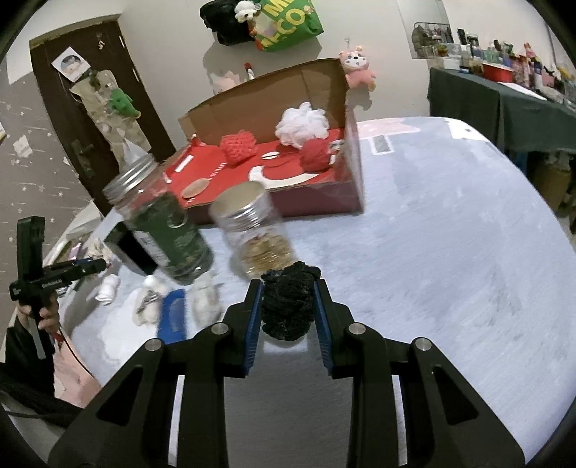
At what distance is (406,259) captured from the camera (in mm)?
150

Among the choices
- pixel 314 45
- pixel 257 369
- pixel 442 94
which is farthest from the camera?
pixel 314 45

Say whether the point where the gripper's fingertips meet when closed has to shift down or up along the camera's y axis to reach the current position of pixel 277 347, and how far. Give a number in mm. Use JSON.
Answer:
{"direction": "down", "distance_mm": 43}

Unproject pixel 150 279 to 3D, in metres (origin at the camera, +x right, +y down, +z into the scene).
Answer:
(-0.149, 0.055, 0.207)

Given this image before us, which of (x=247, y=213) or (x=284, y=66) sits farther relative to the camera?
(x=284, y=66)

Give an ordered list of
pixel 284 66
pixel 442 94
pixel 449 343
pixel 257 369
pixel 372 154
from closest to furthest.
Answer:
pixel 449 343 → pixel 257 369 → pixel 372 154 → pixel 442 94 → pixel 284 66

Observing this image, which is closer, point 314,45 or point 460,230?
point 460,230

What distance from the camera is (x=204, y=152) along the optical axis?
463 mm

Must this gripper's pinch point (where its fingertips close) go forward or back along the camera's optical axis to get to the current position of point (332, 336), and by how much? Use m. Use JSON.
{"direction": "back", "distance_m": 0.054}

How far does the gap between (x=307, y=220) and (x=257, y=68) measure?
124.9cm

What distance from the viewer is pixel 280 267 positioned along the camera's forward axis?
0.540 feet

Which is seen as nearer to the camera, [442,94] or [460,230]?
[460,230]

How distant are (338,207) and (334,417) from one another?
0.171m

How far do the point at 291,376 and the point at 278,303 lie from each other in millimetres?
53

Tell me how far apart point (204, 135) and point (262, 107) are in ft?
0.546

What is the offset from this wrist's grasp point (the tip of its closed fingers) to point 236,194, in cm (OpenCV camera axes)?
(-3.5, -6.0, 1.6)

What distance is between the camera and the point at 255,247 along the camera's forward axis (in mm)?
147

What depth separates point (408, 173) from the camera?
0.736 feet

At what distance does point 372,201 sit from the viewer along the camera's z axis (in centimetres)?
21.0

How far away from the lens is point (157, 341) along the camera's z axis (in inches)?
2.56

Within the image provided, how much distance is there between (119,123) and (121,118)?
0.042 m

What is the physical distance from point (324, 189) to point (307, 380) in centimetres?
14.7

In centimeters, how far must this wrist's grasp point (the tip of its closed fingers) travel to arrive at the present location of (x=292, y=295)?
1.6

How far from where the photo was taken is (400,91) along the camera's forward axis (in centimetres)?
93.5

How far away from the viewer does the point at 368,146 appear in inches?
11.81

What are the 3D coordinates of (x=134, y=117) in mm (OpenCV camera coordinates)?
(-1041, -765, 1115)

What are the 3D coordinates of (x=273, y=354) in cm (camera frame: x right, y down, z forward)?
(-0.9, 8.4, 13.2)
